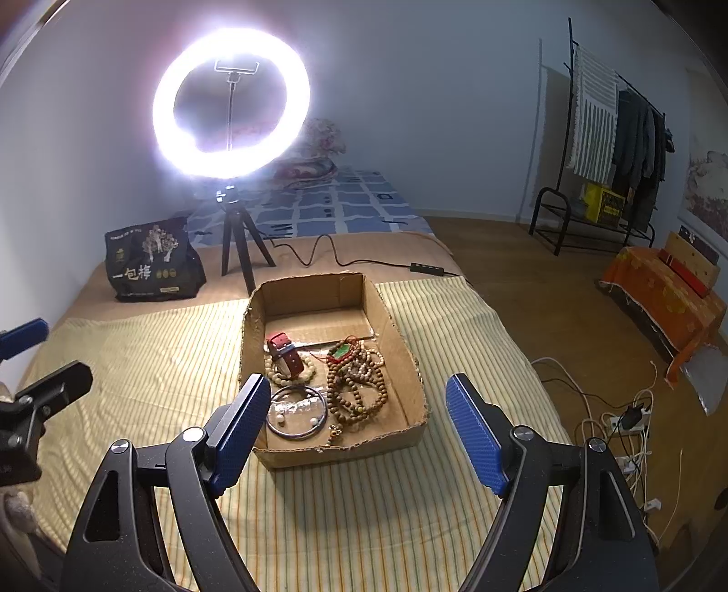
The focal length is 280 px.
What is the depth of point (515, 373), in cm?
34.2
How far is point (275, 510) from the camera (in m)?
0.20
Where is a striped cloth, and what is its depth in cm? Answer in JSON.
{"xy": [403, 521], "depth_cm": 19.7}
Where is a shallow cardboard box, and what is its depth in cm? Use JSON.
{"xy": [317, 311], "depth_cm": 43.4}
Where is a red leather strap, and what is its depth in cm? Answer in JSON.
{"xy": [281, 348], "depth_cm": 29.9}
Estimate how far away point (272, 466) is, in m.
0.22
